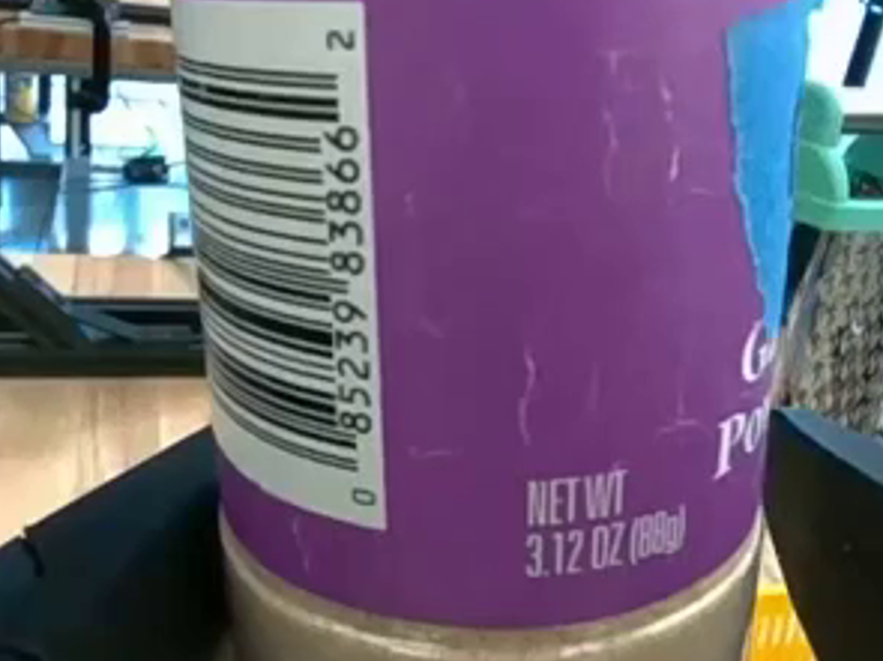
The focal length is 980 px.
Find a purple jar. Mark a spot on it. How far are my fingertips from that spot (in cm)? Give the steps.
Where the fingertips would meet: pixel (543, 465), depth ≈ 10.9 cm
Purple jar: pixel (498, 213), depth ≈ 6.0 cm
Forward = object depth − fingertip depth = 6.0 − 10.9 = -4.9 cm
Right of the fingertips ≈ -0.8 cm
Down from the fingertips ≈ -2.4 cm
Straight-line distance = √(forward² + right² + down²) = √((-4.9)² + (-0.8)² + (-2.4)²) = 5.5 cm
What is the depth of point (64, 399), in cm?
56.7
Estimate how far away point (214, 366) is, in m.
0.08
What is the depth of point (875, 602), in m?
0.08
